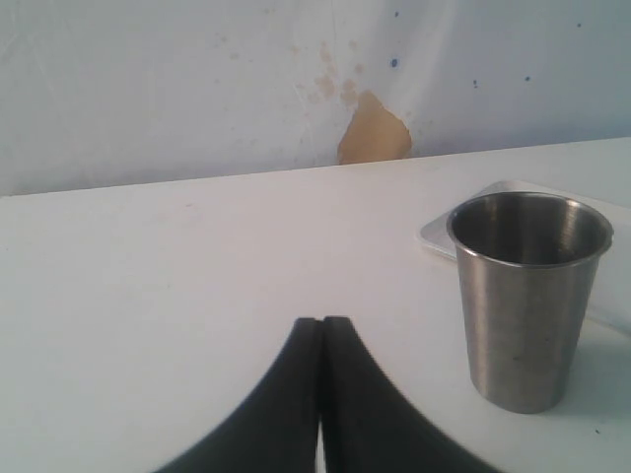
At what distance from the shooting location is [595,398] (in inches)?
12.62

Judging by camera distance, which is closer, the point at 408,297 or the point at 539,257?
the point at 539,257

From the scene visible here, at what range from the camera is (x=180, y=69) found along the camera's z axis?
2.404 ft

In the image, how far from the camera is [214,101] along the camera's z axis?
754mm

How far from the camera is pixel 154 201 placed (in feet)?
2.338

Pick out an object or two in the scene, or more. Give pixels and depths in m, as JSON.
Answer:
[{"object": "steel tumbler", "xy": [527, 296], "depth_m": 0.266}]

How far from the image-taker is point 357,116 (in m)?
0.752

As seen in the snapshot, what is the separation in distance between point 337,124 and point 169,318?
42.2 centimetres

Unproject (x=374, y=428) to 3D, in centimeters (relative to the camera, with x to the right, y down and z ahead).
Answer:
(0.9, 3.1, 7.1)

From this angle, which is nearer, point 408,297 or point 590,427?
point 590,427

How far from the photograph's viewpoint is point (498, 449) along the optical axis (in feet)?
0.979

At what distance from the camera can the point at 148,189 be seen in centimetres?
75.9

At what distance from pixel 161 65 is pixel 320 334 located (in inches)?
28.09

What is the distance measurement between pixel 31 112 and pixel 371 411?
2.836 ft

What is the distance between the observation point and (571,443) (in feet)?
0.969

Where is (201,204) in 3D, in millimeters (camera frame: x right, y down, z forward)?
(-158, -14, 684)

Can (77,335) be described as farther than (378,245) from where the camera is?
No

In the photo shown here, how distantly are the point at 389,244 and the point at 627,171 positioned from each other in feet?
1.051
